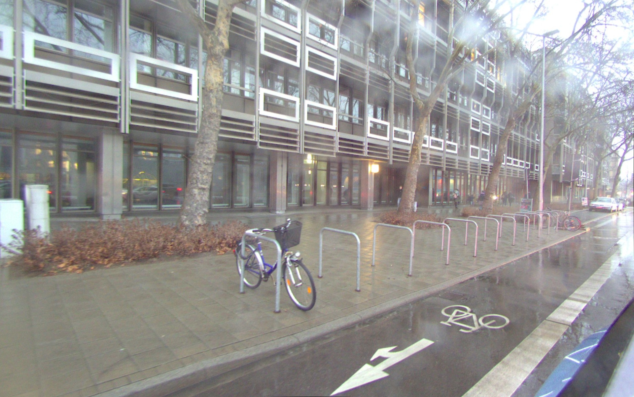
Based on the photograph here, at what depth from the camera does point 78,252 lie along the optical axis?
17.7 feet

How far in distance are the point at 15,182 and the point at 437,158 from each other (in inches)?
960

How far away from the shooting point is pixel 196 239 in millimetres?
7232

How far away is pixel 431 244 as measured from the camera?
9.23 m

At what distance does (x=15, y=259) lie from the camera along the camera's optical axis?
18.2 feet

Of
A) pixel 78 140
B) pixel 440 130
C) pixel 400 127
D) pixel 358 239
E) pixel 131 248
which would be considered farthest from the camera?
pixel 440 130

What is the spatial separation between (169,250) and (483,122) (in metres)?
31.3

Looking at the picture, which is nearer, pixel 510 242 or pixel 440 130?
pixel 510 242

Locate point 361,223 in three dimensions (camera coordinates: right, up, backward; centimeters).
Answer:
(197, -113, -1332)

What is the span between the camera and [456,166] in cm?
2700

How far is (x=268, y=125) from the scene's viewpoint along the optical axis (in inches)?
612

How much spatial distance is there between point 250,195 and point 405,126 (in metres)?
12.7

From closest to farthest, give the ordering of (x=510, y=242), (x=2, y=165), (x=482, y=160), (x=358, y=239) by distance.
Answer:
1. (x=358, y=239)
2. (x=510, y=242)
3. (x=2, y=165)
4. (x=482, y=160)

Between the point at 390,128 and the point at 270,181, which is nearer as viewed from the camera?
the point at 270,181

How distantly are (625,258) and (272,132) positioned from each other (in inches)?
513

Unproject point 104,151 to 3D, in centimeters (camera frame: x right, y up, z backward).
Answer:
(-721, 145, -1137)

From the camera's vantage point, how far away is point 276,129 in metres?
14.5

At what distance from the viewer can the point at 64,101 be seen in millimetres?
9419

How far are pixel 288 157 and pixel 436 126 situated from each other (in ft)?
55.0

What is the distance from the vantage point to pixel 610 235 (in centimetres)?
1281

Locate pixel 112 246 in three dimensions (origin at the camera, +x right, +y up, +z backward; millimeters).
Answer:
(-3734, -937, -6123)

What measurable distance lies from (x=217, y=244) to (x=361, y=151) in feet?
47.3

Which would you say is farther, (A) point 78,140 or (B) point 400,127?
(B) point 400,127
